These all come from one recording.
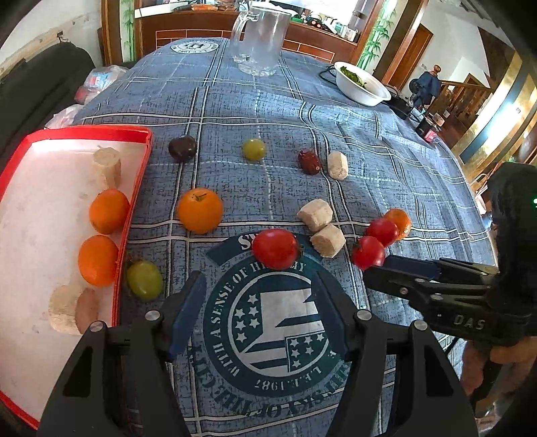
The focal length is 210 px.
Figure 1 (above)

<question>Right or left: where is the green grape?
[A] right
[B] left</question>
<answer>[B] left</answer>
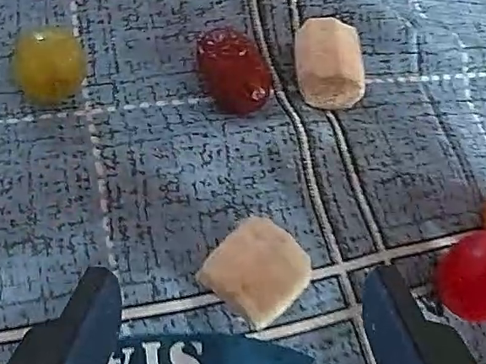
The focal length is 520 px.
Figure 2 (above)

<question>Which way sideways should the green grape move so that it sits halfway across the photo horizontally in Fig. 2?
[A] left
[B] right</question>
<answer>[B] right</answer>
